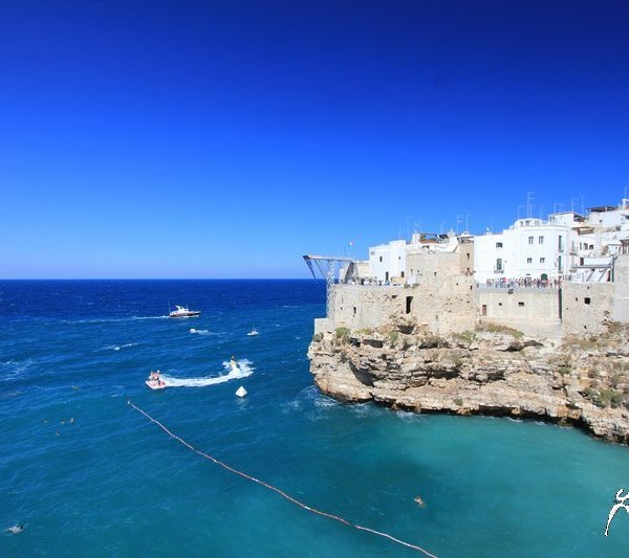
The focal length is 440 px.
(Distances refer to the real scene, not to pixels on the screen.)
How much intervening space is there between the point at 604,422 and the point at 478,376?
27.7 ft

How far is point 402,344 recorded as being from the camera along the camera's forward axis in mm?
35469

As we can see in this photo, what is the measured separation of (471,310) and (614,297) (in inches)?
399

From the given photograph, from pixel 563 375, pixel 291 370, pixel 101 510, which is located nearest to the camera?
pixel 101 510

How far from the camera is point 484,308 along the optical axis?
37.9 metres

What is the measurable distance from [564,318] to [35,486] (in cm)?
3859

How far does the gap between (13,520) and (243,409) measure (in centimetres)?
1828

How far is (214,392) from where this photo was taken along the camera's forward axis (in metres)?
44.2

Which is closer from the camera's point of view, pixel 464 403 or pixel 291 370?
pixel 464 403

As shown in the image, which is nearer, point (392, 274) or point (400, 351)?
point (400, 351)

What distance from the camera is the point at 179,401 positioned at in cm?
4166

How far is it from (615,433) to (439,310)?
47.2ft

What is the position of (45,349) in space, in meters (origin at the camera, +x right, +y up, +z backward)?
(-39.08, -10.21, -64.44)

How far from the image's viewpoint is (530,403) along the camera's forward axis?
1308 inches

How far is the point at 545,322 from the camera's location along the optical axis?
35.4 meters

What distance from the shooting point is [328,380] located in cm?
4041

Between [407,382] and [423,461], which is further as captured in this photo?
[407,382]

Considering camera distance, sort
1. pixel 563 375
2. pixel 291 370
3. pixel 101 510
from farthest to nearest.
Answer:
pixel 291 370 → pixel 563 375 → pixel 101 510

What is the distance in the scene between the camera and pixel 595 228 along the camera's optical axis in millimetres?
50188

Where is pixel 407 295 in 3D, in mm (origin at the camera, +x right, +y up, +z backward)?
(7867, -1422, -37594)

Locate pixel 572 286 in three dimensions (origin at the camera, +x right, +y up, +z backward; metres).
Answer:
(20.02, -0.57, -34.34)

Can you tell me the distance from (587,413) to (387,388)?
14.1 m

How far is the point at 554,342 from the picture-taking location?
34625 mm
